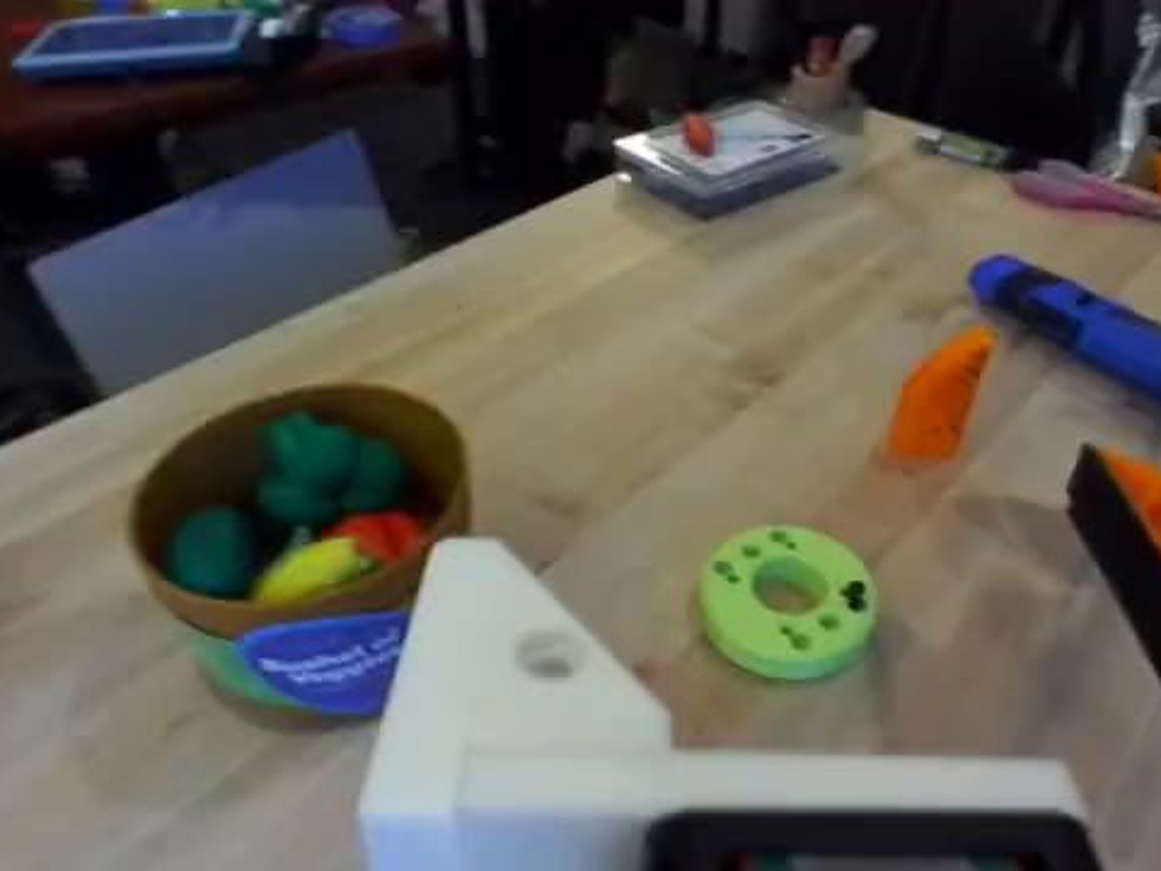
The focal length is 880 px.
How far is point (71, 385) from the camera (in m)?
1.310
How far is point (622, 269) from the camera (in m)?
0.718
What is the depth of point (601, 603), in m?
0.452
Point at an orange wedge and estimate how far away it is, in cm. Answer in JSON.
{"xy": [939, 395], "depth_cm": 51.7}
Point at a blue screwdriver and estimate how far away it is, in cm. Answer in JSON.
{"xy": [1106, 337], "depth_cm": 60.7}
